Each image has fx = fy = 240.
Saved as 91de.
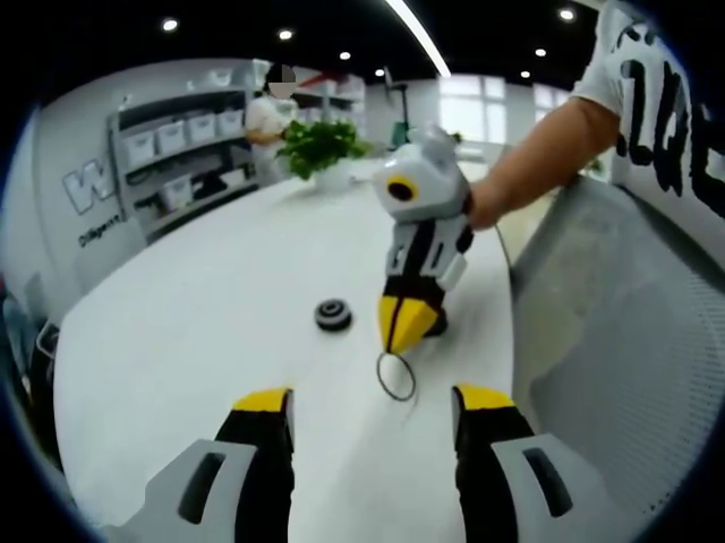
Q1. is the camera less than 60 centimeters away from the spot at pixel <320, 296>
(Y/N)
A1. Y

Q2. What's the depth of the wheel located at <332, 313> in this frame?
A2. 26.2 centimeters

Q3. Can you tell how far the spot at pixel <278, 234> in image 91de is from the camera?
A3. 54.2 centimeters

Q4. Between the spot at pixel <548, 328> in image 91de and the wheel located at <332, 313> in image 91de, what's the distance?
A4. 24.7 centimeters

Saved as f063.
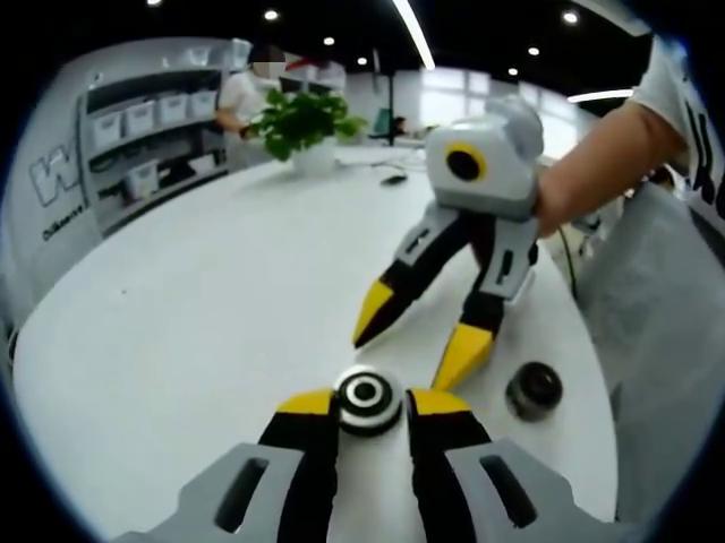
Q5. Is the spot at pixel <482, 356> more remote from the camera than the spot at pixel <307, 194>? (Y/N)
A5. N

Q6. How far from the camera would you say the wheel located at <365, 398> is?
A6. 12.1 centimeters

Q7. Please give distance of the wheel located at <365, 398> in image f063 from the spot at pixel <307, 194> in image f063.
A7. 50.3 centimeters

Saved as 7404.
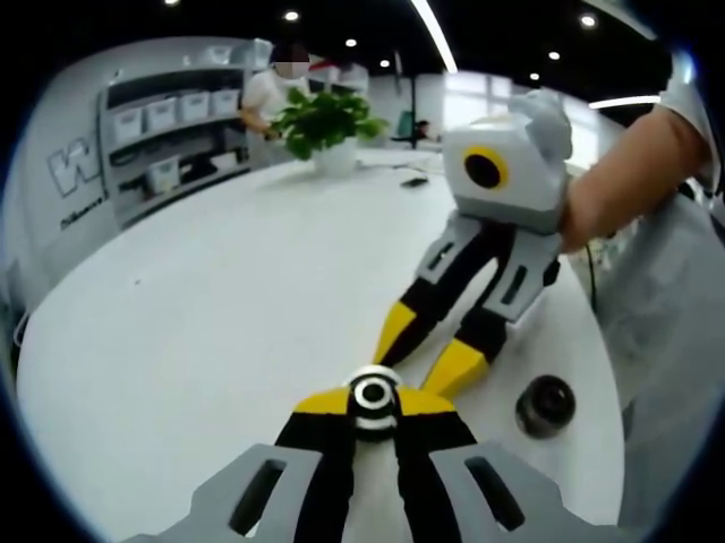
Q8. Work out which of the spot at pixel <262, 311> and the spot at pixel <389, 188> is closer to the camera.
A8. the spot at pixel <262, 311>

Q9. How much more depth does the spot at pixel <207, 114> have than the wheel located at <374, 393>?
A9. 122.2 centimeters

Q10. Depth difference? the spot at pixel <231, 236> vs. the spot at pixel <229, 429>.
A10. 23.7 centimeters

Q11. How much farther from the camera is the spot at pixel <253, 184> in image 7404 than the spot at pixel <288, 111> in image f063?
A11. 18.8 centimeters

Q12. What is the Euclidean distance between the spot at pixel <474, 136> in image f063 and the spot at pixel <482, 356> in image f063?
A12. 12.6 centimeters

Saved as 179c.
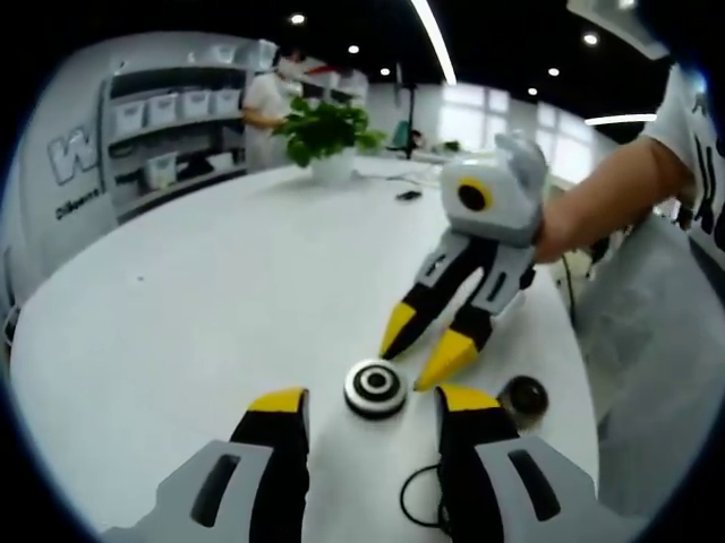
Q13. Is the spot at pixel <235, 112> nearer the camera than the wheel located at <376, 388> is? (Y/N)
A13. N

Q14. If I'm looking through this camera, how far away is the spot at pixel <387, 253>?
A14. 33.9 centimeters

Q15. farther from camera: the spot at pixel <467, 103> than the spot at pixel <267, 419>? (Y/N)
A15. Y

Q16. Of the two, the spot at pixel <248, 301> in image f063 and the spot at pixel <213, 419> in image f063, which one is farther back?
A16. the spot at pixel <248, 301> in image f063

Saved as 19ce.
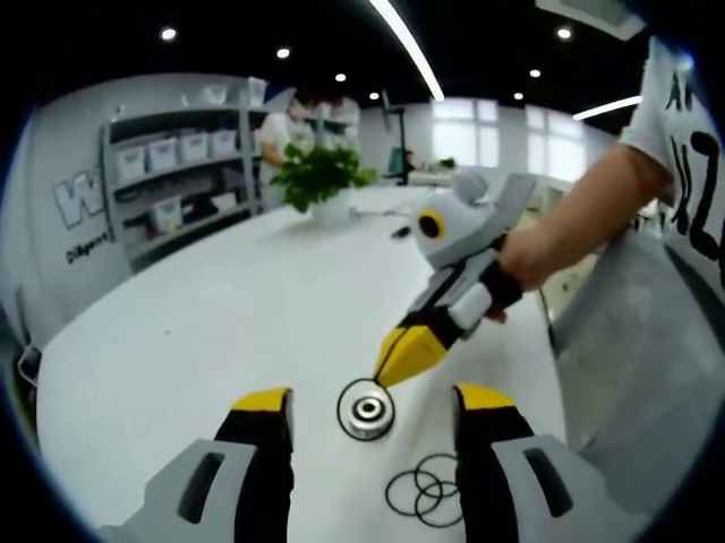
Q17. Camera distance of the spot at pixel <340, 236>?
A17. 70.7 centimeters

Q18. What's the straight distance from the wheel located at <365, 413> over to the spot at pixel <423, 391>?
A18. 7.0 centimeters

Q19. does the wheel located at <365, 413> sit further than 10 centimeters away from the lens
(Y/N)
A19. Y

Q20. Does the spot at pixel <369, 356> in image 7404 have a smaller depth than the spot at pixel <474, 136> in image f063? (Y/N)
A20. N

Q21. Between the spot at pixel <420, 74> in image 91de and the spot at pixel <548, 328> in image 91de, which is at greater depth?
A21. the spot at pixel <420, 74> in image 91de

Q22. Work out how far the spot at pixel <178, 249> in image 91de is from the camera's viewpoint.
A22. 57.4 centimeters

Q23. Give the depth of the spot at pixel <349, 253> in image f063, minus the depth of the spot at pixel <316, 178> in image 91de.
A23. -56.5 centimeters

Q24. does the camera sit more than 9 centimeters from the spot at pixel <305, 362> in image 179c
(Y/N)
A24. Y

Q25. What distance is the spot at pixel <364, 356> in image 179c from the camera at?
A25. 18.7 centimeters

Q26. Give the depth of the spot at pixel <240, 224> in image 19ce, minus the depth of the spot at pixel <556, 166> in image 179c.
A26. -248.2 centimeters

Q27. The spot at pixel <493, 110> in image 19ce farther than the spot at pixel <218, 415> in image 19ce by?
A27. 349.7 centimeters

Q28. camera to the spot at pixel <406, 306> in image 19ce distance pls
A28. 36.9 centimeters

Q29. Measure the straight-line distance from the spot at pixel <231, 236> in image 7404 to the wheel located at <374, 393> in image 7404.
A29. 34.9 centimeters

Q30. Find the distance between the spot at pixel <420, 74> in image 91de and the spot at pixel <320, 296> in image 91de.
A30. 586.0 centimeters

